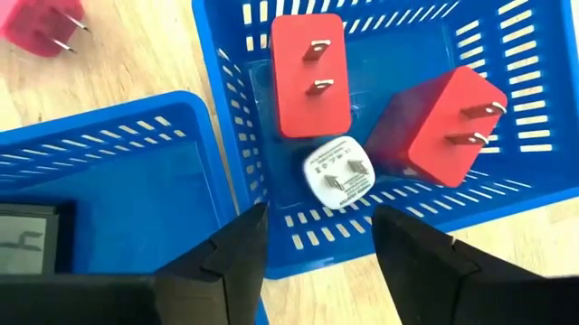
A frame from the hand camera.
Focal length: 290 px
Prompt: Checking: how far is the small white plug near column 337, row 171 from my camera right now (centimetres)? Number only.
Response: 12.6

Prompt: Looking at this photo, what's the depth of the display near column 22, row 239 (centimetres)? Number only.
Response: 14.2

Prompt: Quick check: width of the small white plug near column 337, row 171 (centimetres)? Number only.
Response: 2.8

